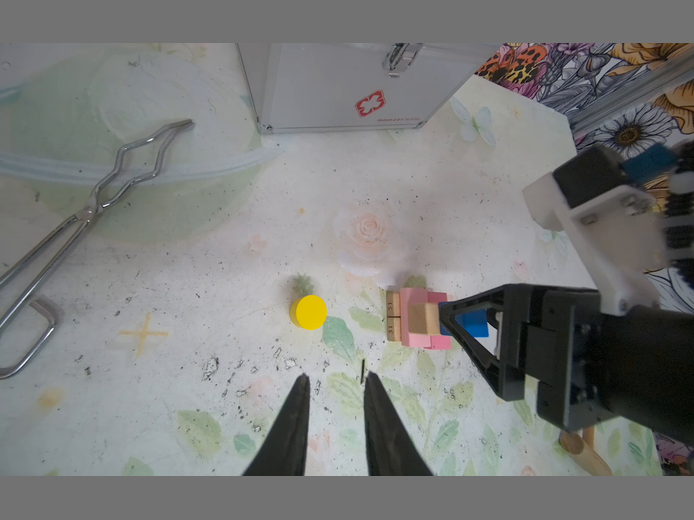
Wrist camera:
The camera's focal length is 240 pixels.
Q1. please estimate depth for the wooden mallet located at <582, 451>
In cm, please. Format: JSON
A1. {"value_cm": 33.0}

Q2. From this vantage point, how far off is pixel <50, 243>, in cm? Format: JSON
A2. {"value_cm": 19.2}

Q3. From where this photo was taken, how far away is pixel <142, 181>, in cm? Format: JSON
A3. {"value_cm": 22.5}

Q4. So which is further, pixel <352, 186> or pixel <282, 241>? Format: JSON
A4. {"value": "pixel <352, 186>"}

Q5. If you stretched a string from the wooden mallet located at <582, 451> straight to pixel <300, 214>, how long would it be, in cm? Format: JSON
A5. {"value_cm": 47.8}

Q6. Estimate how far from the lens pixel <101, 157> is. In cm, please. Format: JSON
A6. {"value_cm": 21.7}

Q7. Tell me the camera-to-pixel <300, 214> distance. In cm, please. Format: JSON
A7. {"value_cm": 27.6}

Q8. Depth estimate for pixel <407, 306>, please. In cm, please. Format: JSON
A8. {"value_cm": 26.9}

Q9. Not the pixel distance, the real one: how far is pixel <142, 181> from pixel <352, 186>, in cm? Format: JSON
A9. {"value_cm": 21.7}

